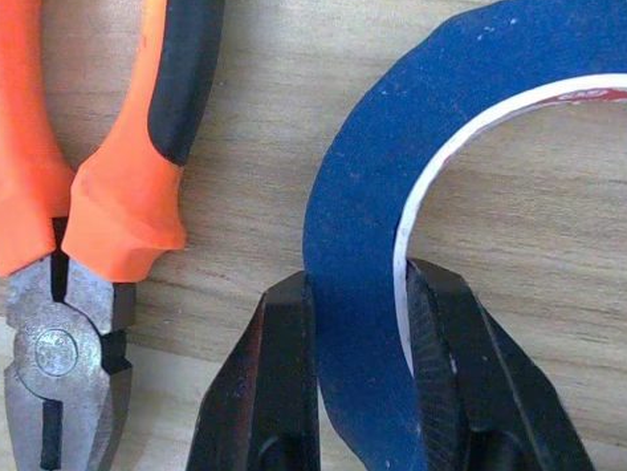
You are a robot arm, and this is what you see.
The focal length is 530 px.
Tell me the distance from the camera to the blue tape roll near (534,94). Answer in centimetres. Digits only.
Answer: 9.1
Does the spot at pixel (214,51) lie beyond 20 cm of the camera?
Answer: No.
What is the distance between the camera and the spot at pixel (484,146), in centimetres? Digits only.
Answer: 10.8
